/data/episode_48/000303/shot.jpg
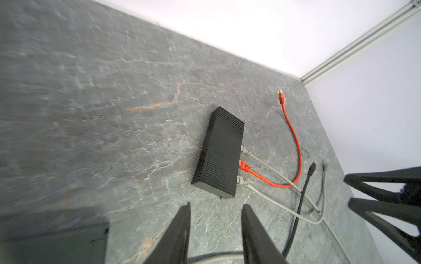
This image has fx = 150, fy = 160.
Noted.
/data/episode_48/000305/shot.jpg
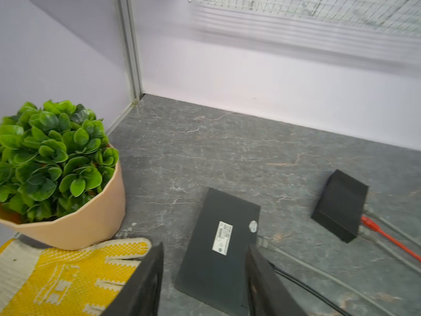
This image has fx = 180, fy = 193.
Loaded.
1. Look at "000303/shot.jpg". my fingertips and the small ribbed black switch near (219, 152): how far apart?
roughly 0.153 m
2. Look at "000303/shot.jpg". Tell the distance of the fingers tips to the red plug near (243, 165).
My estimate: 0.191 m.
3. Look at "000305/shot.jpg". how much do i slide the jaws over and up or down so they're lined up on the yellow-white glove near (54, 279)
Just 0.199 m left and 0.164 m down.
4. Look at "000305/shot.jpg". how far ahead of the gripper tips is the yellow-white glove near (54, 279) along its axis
Around 0.088 m to go.
